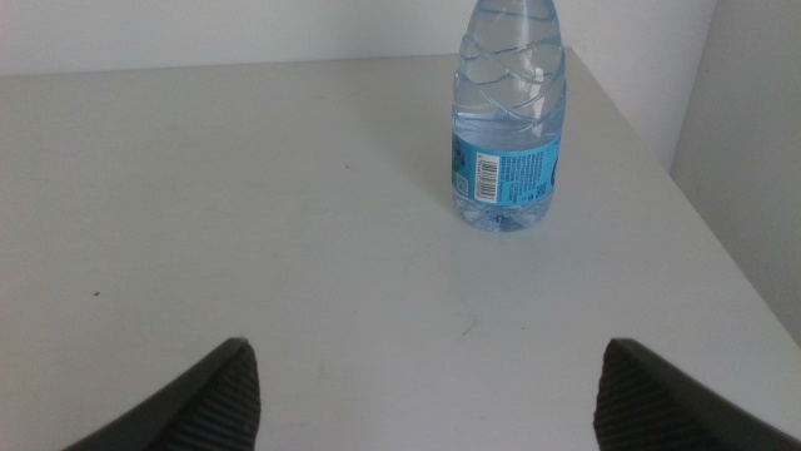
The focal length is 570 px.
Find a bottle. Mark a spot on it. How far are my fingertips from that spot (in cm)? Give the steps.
Where the fingertips would meet: at (431, 375), depth ≈ 11.9 cm
Bottle: at (510, 87), depth ≈ 30.8 cm
Forward = object depth - fingertip depth = 30.8 - 11.9 = 18.9 cm
Right of the fingertips ≈ 5.3 cm
Down from the fingertips ≈ -10.6 cm
Distance = sqrt(forward^2 + right^2 + down^2) = sqrt(18.9^2 + 5.3^2 + (-10.6)^2) = 22.3 cm
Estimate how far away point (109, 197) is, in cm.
41.2
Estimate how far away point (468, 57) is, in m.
0.318
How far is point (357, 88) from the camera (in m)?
0.553
